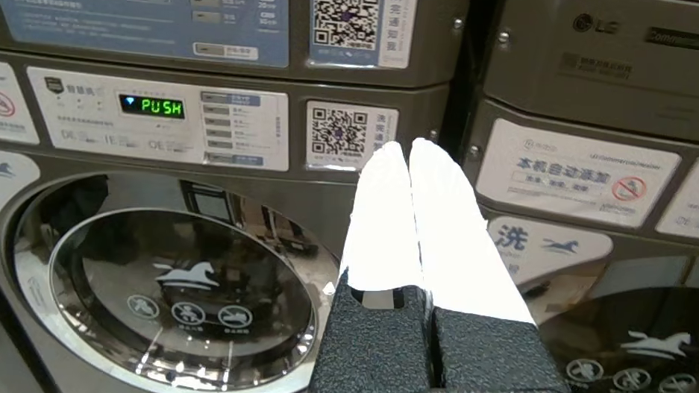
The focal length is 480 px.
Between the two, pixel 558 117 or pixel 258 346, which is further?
pixel 258 346

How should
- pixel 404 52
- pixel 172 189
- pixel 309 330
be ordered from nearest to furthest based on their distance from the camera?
pixel 404 52 < pixel 172 189 < pixel 309 330

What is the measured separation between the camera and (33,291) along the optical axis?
81.3 centimetres

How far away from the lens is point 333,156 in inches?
23.16

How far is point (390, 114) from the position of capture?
0.55m

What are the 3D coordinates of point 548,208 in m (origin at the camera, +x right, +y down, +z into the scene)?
(0.236, 0.014, 0.573)

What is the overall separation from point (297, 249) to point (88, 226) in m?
0.30

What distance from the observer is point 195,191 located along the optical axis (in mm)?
647

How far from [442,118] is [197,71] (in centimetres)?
30.1

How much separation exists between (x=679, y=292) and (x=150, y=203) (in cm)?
73.1

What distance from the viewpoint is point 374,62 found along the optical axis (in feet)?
1.65

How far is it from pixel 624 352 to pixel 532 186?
383mm

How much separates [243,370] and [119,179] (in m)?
0.45

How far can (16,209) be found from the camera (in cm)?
69.2

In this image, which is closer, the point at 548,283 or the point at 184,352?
the point at 548,283

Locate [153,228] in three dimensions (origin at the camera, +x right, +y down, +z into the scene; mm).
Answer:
(-280, 45, 716)

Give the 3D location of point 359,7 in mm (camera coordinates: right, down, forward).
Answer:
(11, -182, 467)

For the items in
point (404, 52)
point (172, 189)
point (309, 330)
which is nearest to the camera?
point (404, 52)

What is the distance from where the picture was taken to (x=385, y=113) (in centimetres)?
54.5

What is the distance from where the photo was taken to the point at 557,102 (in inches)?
19.23

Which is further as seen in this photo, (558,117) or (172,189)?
(172,189)

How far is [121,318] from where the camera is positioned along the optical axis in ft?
2.82

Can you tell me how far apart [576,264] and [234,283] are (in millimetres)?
495
